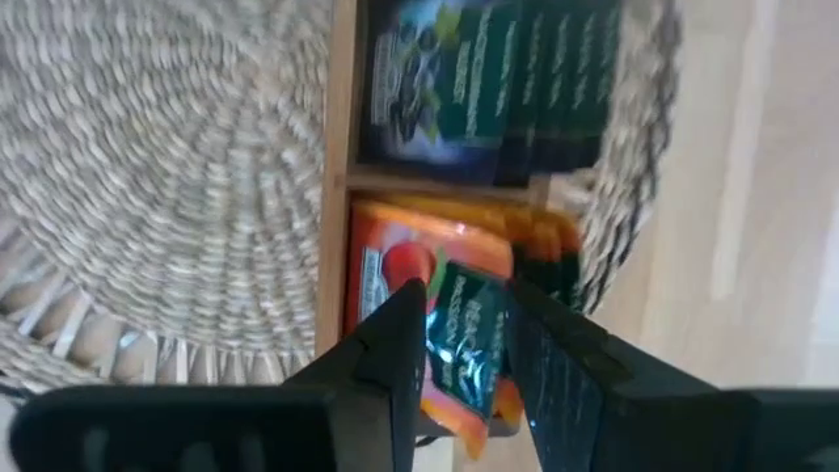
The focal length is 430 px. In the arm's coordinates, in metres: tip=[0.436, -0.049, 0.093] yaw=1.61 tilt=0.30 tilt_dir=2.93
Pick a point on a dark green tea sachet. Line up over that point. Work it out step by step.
Dark green tea sachet: at (462, 348)
Going straight down, the gripper lands at: (452, 297)
Offset right in the image ≈ 0.003 m
Offset up in the image ≈ -0.015 m
Image right, in the arm's axes = (cos(yaw), sin(yaw)) = (cos(1.61), sin(1.61)) = (-0.039, 0.999)
Image up, in the arm's axes = (-sin(yaw), cos(yaw)) = (-0.999, -0.039)
Move = offset right × image right + offset up × image up = 0.003 × (-0.039, 0.999) + (-0.015) × (-0.999, -0.039) = (0.015, 0.004) m
New position = tip + move = (0.436, -0.049) + (0.015, 0.004) = (0.451, -0.045) m
Length of the move = √(0.015² + 0.004²) = 0.016 m
Lined up to begin with (within 0.02 m)? 0.016 < 0.02, so yes
